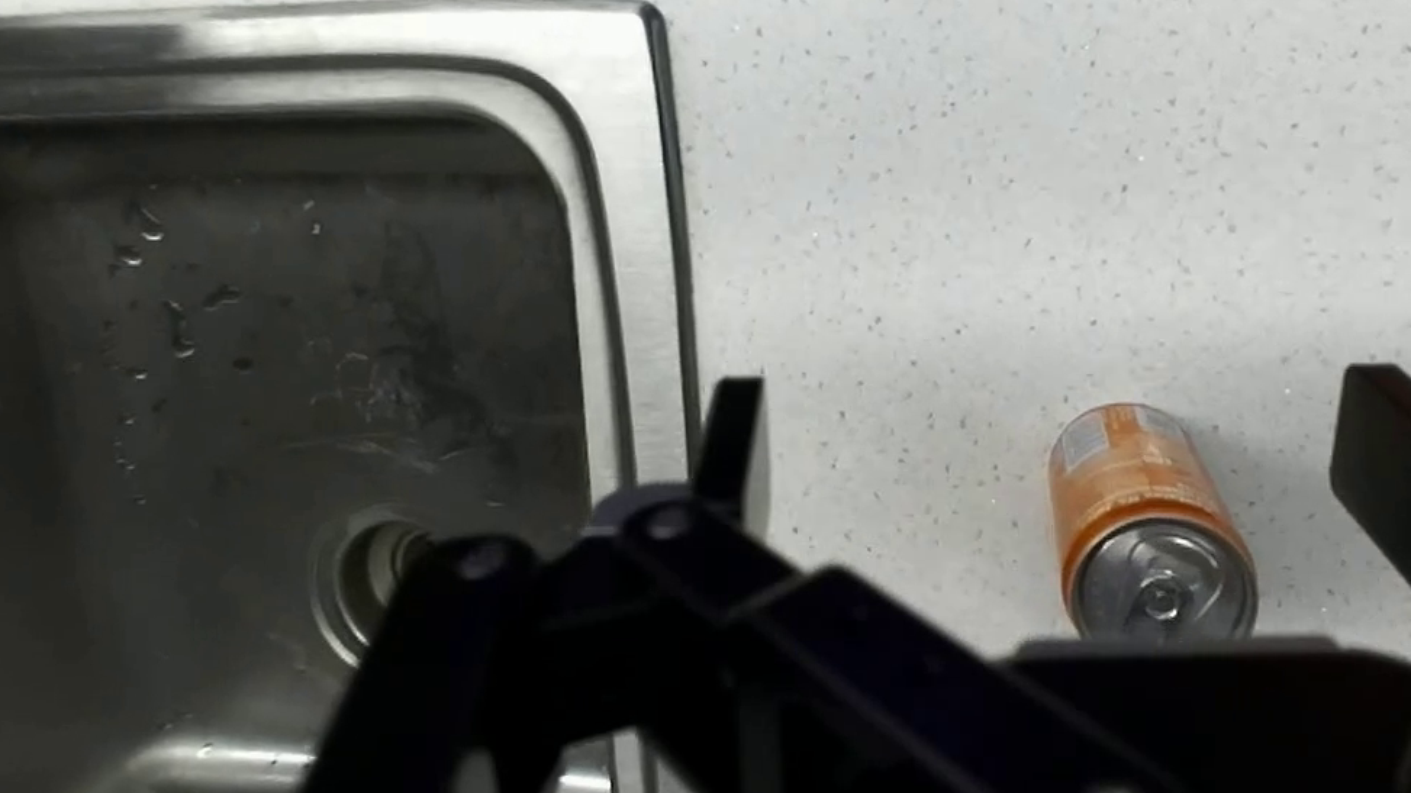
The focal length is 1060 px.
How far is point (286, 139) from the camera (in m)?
0.545
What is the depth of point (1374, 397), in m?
0.149
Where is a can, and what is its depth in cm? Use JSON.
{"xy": [1156, 563], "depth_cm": 31.0}
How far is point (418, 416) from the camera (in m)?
0.594
